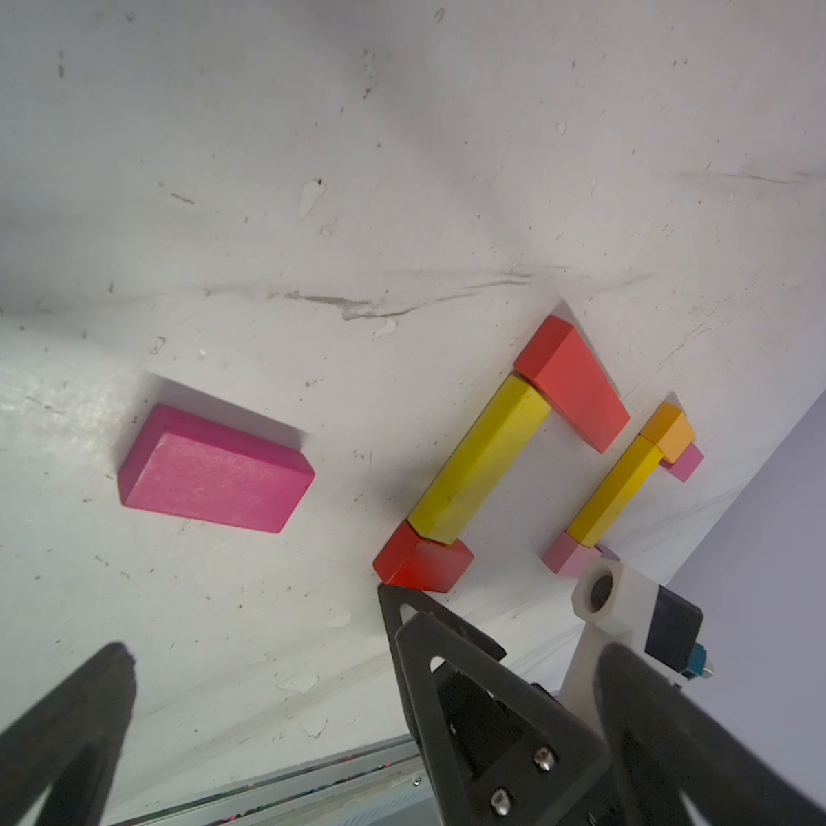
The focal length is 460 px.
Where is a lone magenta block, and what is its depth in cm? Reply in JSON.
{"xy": [214, 467], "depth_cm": 15.1}
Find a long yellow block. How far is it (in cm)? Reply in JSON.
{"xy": [481, 458], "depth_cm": 23.1}
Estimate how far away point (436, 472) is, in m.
0.241
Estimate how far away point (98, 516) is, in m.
0.154
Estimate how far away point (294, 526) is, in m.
0.205
